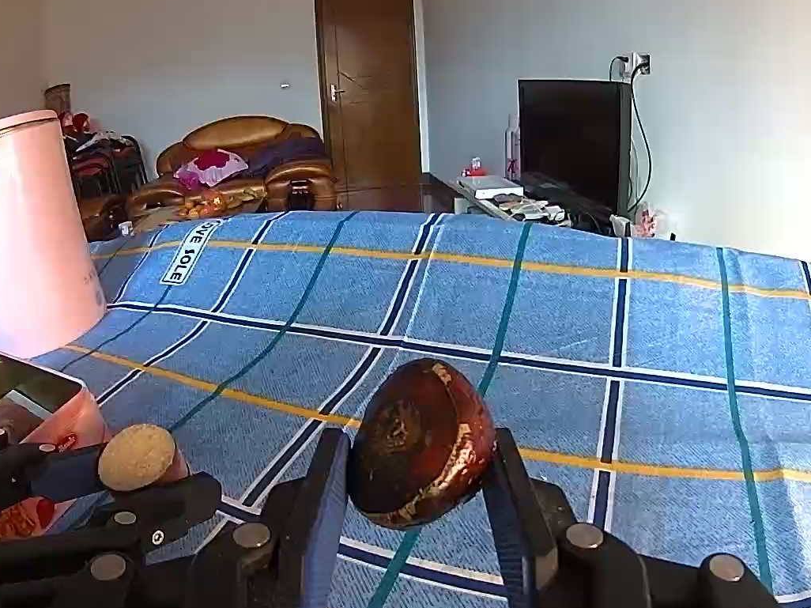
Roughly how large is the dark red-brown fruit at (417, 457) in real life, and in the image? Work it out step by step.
Real size ≈ 4.1 cm
Edges: (388, 528), (455, 368)
Size in the image = √((455 - 388)² + (528 - 368)²) = 173 px
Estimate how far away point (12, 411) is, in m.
0.196
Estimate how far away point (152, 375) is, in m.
0.312
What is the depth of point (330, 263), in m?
0.387
